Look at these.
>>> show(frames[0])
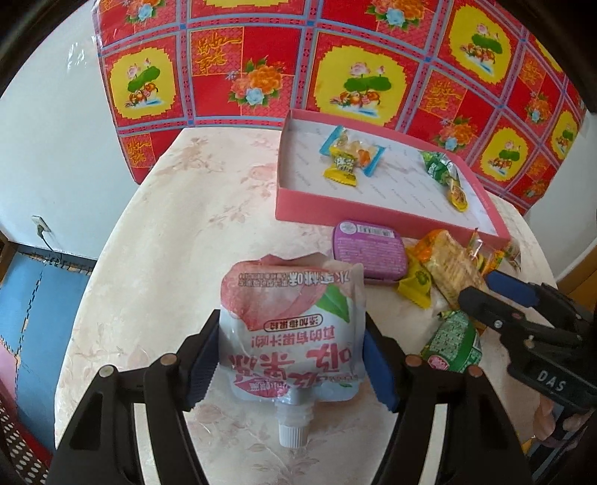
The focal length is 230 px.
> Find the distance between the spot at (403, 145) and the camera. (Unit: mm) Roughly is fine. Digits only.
275
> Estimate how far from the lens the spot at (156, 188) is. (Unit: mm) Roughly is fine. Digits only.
186
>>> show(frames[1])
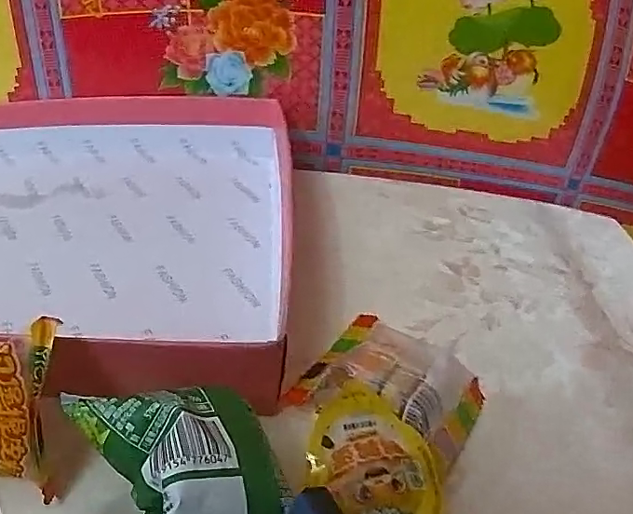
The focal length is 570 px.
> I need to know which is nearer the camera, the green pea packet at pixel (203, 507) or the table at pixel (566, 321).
green pea packet
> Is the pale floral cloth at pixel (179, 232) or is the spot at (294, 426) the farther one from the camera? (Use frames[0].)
pale floral cloth at pixel (179, 232)
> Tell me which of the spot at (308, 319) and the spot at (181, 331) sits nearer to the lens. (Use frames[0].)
spot at (308, 319)
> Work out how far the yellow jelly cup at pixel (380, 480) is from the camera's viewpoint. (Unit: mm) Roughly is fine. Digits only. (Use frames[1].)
137
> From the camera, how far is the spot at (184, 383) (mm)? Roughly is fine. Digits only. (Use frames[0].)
64
